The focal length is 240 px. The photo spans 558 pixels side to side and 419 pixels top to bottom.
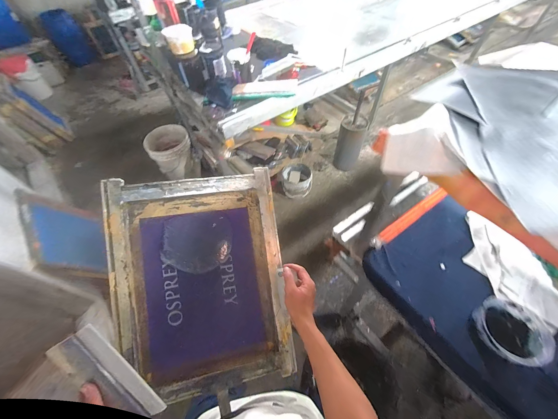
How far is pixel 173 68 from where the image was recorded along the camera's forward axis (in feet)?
4.74

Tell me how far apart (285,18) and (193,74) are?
1256 millimetres

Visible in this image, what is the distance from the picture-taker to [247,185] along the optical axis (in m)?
0.60

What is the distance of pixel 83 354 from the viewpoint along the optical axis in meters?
0.40

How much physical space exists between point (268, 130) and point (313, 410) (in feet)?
6.58

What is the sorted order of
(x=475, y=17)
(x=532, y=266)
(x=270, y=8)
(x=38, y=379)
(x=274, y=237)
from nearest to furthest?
(x=274, y=237) < (x=532, y=266) < (x=38, y=379) < (x=475, y=17) < (x=270, y=8)

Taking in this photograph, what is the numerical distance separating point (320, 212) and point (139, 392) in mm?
1589

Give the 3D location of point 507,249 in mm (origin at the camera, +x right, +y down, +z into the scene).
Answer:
(660, 116, 690)

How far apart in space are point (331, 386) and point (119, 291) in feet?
1.50

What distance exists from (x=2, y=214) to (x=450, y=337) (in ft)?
5.95

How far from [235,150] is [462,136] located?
175.2cm

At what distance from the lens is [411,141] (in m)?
0.37

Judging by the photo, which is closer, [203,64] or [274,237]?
[274,237]

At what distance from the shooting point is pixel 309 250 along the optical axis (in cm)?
166.8

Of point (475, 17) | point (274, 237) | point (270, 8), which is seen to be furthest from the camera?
point (270, 8)

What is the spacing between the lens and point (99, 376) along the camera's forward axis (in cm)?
41.4

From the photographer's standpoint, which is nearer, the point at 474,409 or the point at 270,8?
the point at 474,409

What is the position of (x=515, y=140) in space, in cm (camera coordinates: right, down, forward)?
(34.8, -10.2, 35.2)

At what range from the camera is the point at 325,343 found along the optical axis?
0.46 m

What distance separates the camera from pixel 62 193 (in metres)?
2.20

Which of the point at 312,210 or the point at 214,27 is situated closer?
the point at 214,27

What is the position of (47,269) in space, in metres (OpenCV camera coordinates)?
(-1.096, 0.284, 1.132)

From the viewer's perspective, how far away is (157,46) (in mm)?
1324
